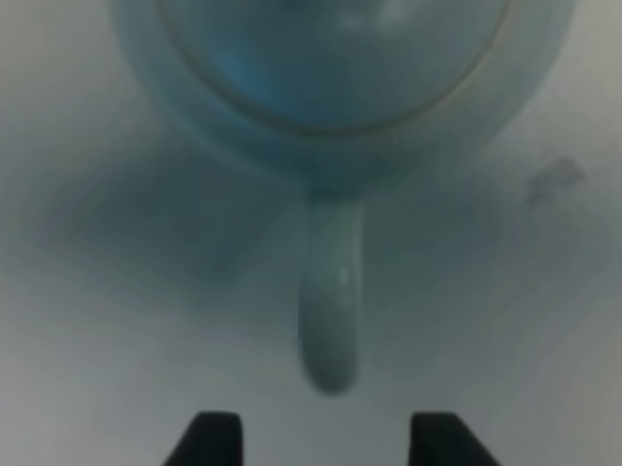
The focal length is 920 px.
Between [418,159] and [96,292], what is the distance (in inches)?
2.89

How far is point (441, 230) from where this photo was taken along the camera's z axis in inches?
7.50

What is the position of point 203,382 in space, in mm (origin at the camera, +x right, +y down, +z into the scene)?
(-23, 32, 198)

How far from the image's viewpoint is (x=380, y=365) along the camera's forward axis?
0.645ft

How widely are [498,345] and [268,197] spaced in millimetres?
58

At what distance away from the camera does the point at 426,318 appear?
0.639 feet

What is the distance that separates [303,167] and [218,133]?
0.02 meters

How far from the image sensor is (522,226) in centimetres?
18.9

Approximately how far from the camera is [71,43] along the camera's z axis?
18.2 cm

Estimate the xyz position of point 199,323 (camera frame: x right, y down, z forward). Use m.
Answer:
(-0.024, 0.019, 0.195)

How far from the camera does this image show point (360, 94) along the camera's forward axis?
177 millimetres

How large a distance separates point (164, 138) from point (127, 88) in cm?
1.2

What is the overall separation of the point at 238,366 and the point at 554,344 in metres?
0.07

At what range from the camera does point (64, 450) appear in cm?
20.3

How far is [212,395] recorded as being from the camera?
0.650 ft

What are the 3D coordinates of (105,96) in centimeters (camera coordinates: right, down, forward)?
(-4.1, -2.7, 18.4)

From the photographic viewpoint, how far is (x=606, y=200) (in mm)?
188

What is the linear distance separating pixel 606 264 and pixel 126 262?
0.10 m
